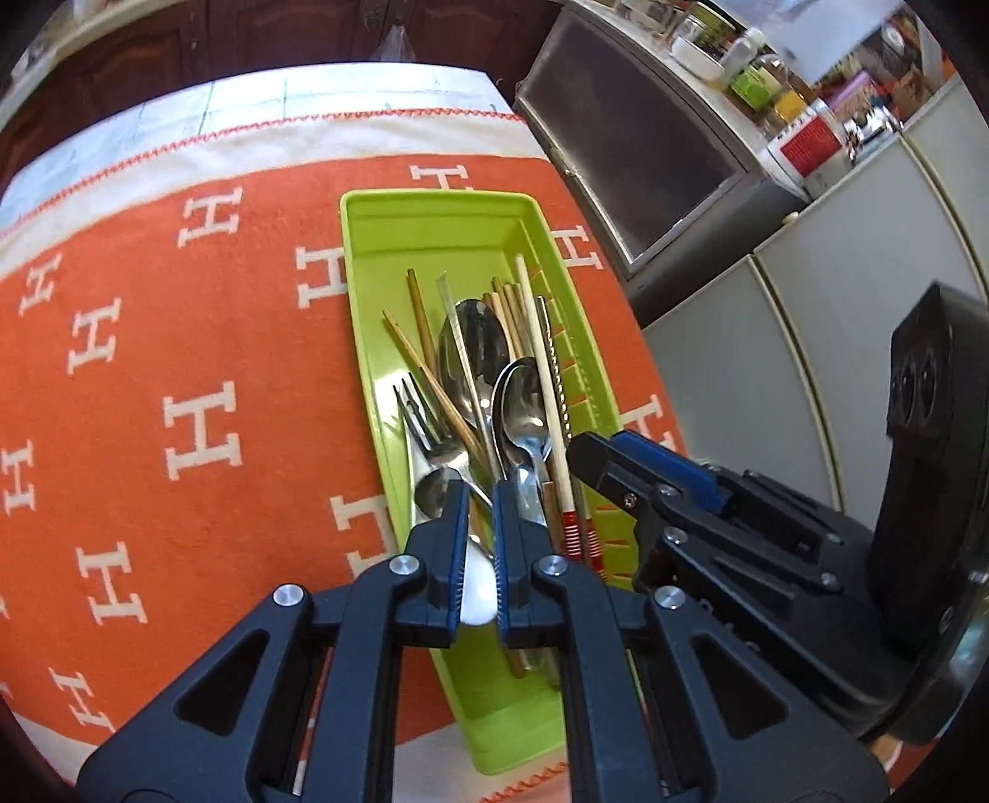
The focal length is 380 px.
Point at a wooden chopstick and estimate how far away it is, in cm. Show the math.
Pixel: (451, 414)
Opposite edges: (383, 310), (486, 465)
Size in the image = sqrt((486 - 383)**2 + (465 - 310)**2) = 186 px
Physical size ~ 10.0 cm
Depth = focal length * physical size / size in the image = 380 * 10.0 / 186 = 20.4 cm
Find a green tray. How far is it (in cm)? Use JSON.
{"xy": [468, 235], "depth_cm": 23.0}
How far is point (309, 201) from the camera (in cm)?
21.8
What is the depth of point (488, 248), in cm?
24.4
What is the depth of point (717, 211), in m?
0.46
